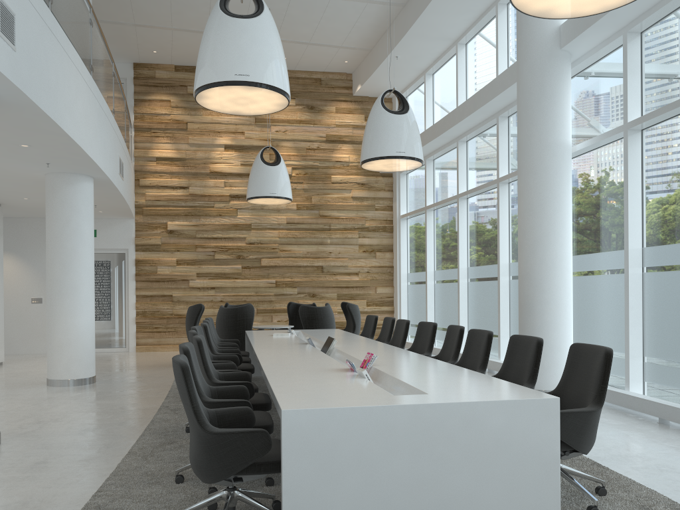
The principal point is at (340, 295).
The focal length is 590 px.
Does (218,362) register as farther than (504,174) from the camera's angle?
No

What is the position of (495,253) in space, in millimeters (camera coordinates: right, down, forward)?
(2694, -734, 10186)

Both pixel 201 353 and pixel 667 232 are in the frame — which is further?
pixel 667 232

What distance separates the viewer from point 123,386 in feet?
27.8

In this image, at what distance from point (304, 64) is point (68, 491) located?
12.0 meters

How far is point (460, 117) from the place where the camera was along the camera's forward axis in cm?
1024

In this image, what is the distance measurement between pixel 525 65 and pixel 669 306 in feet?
11.2

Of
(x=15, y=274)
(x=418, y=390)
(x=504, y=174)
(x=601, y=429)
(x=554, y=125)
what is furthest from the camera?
(x=15, y=274)

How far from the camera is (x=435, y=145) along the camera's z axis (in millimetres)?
11898

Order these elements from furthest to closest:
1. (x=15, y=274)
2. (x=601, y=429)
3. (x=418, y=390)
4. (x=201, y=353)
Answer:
(x=15, y=274) → (x=601, y=429) → (x=201, y=353) → (x=418, y=390)

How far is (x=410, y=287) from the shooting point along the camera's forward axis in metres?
14.2

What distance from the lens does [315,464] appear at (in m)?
2.93

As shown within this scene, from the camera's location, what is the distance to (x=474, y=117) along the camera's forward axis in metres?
10.0

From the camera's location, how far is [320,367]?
4.56 m

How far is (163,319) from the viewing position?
13.7 metres

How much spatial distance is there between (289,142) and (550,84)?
8011mm

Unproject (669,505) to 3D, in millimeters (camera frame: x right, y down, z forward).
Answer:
(1994, 1268, 3569)

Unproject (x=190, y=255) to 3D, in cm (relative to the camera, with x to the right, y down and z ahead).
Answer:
(-351, -95, 1385)

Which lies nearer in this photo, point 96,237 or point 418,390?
point 418,390

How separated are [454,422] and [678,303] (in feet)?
13.8

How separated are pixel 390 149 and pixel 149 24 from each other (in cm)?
692

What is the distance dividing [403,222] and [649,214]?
26.5 feet

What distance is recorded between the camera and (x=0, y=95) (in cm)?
524
